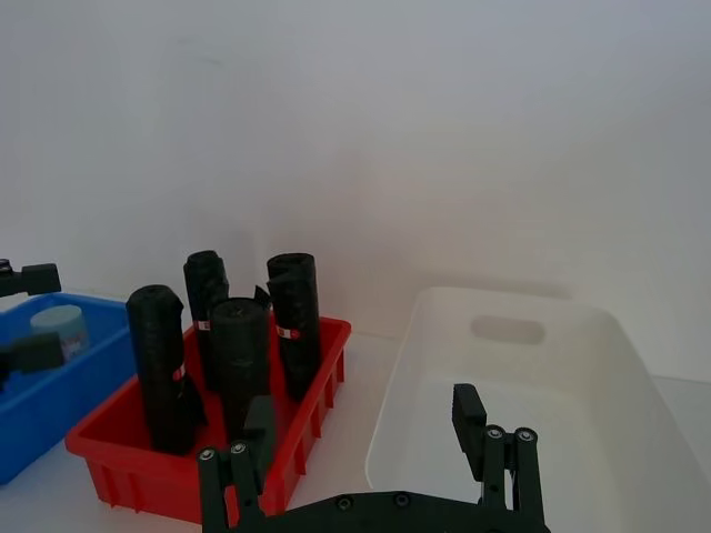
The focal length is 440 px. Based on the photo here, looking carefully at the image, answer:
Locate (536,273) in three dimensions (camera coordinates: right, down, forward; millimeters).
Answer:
(219, 8, 523)

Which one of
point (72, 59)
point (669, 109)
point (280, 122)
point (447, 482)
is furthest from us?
point (72, 59)

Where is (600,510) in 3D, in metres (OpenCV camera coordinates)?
(0.203, 0.200, 0.355)

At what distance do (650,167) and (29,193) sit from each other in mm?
850

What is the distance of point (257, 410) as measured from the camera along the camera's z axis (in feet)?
0.50

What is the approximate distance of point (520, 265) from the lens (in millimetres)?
525

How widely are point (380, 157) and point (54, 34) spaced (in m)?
0.46

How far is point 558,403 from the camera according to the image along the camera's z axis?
1.543 feet

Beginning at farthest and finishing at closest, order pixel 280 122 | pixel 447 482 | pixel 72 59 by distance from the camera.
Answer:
pixel 72 59 > pixel 280 122 > pixel 447 482

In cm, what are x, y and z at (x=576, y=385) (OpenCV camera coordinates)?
(24.0, 12.9, 46.9)

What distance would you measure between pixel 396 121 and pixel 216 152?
0.796ft

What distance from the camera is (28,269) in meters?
0.27

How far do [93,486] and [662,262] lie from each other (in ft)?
2.00

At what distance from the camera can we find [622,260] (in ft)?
1.61

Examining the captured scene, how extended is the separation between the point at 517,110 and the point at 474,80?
0.181ft

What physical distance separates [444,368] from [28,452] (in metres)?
0.42

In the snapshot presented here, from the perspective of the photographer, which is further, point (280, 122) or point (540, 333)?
point (280, 122)

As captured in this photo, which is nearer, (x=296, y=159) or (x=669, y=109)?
(x=669, y=109)

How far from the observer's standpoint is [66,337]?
0.48m

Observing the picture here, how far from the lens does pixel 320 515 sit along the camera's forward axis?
110 millimetres

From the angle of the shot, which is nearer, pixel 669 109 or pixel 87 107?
pixel 669 109

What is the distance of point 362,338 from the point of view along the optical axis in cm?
61.0

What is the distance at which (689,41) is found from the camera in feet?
1.32
